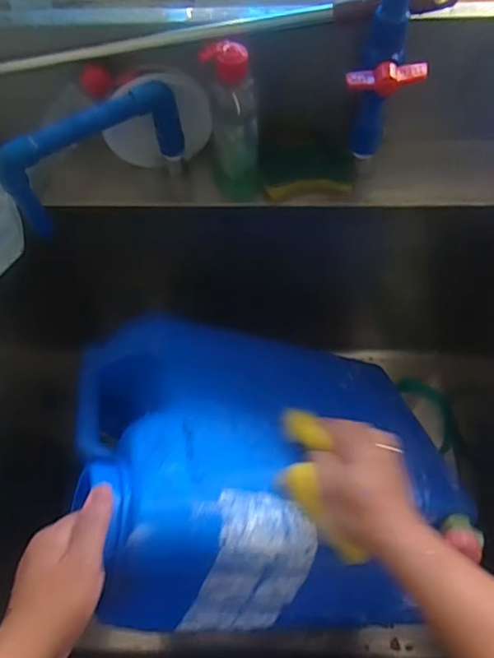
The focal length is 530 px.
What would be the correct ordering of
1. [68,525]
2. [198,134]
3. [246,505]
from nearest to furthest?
1. [68,525]
2. [246,505]
3. [198,134]

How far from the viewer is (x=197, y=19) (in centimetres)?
48.0

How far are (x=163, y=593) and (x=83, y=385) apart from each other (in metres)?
0.237

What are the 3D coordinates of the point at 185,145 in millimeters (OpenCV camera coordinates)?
(-67, -201, 577)

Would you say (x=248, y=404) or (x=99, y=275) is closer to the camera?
(x=248, y=404)

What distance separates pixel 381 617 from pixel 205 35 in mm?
595

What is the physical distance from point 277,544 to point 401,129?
0.514m

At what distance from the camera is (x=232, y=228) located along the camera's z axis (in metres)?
0.927

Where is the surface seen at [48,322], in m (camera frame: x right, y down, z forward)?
(-0.289, -0.009, 0.768)

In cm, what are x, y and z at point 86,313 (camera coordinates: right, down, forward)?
(-25.1, -2.4, 82.5)

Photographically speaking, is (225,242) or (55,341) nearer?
(55,341)

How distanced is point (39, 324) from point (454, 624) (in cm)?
63.1

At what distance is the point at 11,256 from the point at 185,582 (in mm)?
359

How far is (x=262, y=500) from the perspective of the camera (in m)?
0.449

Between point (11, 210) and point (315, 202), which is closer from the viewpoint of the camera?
point (11, 210)

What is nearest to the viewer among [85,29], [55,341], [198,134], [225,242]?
[85,29]

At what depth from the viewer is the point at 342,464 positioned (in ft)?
1.529

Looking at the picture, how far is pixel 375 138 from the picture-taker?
53.5 centimetres

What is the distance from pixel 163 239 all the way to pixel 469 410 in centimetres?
56.8

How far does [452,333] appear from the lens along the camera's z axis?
89.1 cm

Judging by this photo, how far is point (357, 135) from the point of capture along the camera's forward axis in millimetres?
543

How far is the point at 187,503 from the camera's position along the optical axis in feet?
1.402

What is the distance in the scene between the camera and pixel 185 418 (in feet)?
1.633
